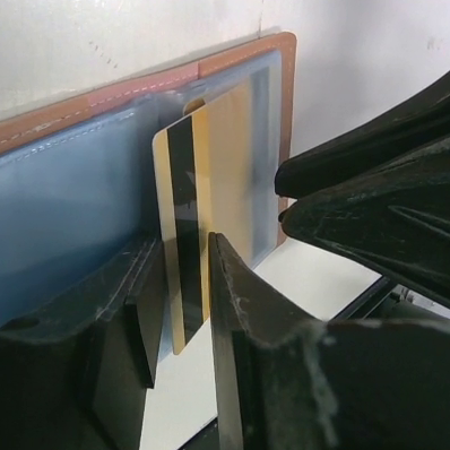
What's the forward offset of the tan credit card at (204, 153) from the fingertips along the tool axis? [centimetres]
2.0
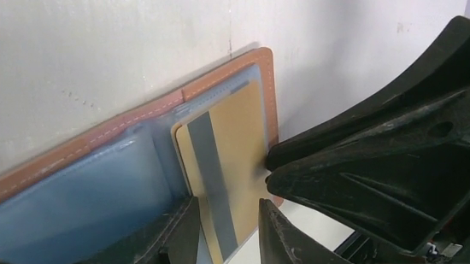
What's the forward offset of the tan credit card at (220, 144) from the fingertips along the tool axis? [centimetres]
2.6
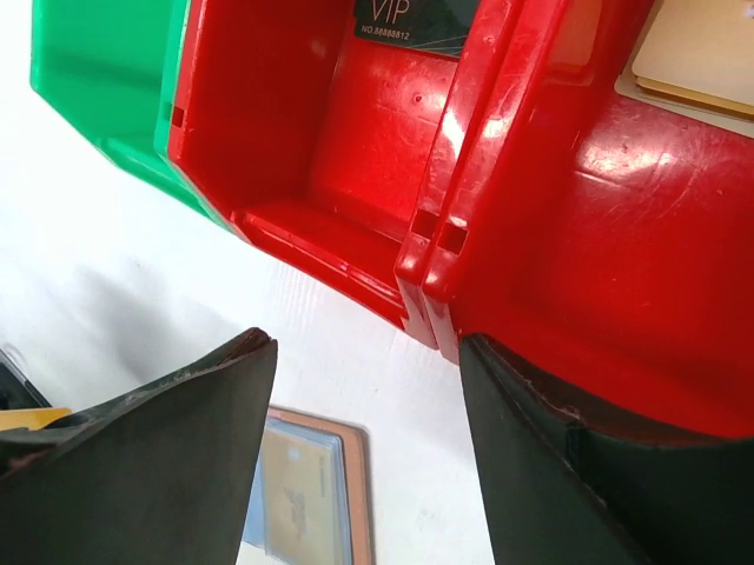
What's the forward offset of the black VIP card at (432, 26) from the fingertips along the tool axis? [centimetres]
11.8
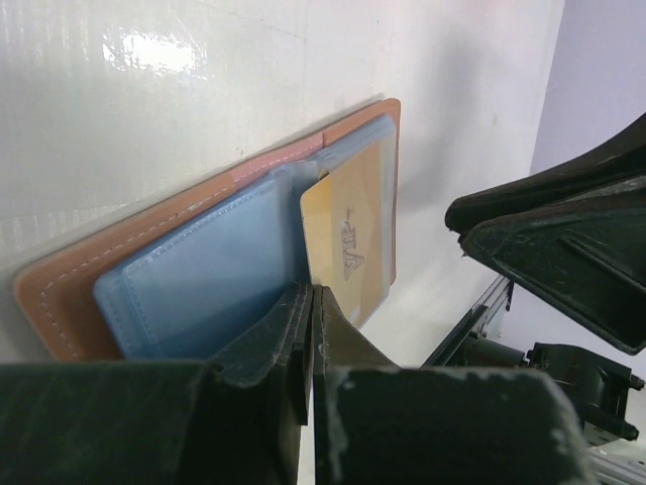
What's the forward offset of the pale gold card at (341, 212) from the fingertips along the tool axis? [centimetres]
2.3
